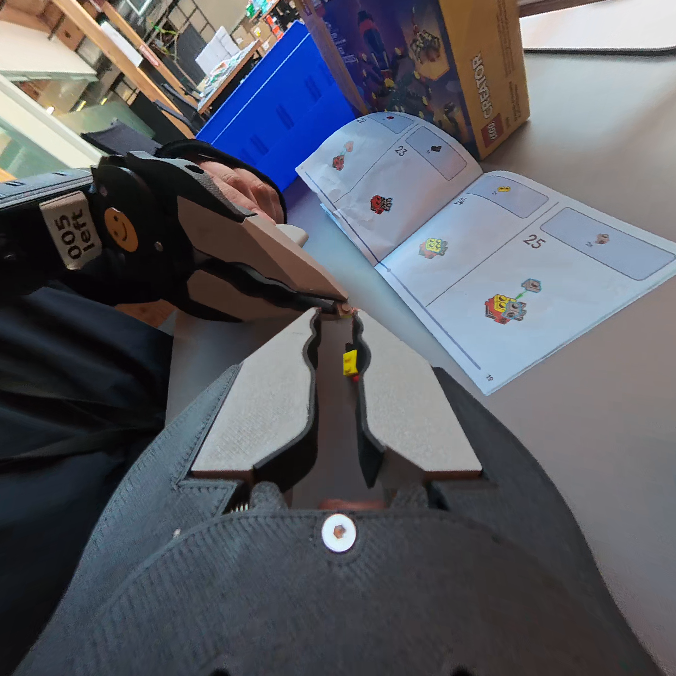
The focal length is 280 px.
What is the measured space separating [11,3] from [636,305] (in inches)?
303.07

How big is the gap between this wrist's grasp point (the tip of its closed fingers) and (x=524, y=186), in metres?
0.141

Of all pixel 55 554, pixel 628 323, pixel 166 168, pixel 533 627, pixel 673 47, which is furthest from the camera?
pixel 55 554

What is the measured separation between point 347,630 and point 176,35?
7158mm

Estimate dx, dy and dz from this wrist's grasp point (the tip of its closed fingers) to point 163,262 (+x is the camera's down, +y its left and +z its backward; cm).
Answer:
(-3.2, 10.6, -2.0)

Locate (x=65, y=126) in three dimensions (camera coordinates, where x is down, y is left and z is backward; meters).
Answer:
(-2.804, 3.617, -3.762)

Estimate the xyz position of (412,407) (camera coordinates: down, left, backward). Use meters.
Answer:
(0.020, -0.021, -0.080)

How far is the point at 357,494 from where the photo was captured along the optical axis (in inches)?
6.04

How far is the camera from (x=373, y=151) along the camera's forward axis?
23.9cm

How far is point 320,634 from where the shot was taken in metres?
0.039

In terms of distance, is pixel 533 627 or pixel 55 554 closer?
pixel 533 627

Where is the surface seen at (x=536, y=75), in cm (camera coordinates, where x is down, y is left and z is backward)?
(-20.9, -15.9, -22.6)

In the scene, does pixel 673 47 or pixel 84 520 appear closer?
pixel 673 47

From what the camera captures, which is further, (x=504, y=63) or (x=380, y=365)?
(x=504, y=63)

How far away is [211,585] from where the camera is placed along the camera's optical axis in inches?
1.71

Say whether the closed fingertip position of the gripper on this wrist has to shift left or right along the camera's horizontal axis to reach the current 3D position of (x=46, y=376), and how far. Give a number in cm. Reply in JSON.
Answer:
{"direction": "left", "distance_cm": 26.4}

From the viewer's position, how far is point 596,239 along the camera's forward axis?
0.143 metres

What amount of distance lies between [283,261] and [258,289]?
32 mm

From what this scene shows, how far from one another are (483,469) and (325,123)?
1.439 ft

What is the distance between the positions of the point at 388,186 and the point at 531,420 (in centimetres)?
19.6

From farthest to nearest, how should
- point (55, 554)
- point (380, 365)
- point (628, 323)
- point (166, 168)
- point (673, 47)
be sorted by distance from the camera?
point (55, 554) → point (673, 47) → point (166, 168) → point (628, 323) → point (380, 365)

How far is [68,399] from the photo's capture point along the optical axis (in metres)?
0.259

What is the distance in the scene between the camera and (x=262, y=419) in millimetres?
76

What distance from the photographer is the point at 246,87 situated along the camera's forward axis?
47.2cm

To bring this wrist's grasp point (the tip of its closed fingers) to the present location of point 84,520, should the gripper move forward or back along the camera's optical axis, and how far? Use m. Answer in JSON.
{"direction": "forward", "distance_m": 0.065}

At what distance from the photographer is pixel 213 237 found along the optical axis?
5.98 inches

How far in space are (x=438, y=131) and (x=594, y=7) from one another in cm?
15.8
